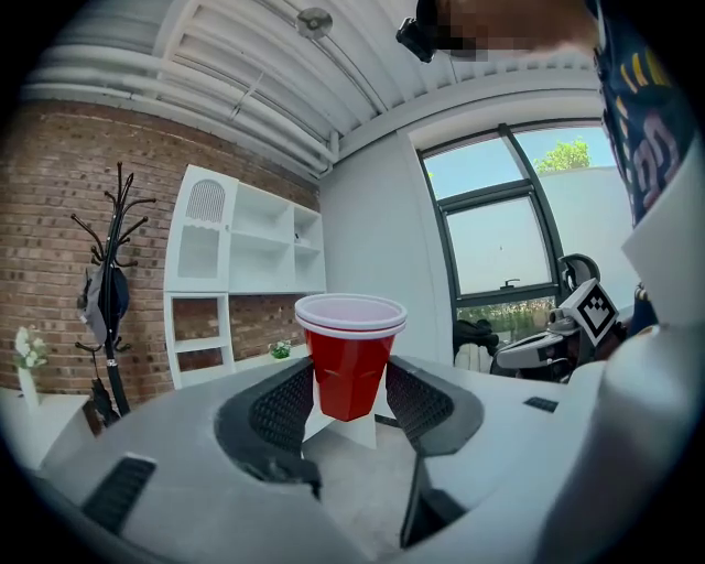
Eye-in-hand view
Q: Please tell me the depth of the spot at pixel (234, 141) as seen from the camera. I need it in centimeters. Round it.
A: 101 cm
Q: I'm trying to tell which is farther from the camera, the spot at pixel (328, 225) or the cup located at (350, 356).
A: The spot at pixel (328, 225)
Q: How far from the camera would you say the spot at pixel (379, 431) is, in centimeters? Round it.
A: 117 cm
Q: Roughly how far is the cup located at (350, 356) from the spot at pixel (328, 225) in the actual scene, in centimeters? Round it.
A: 178 cm
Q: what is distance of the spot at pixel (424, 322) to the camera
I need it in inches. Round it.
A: 45 in
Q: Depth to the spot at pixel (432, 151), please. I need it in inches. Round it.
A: 54 in
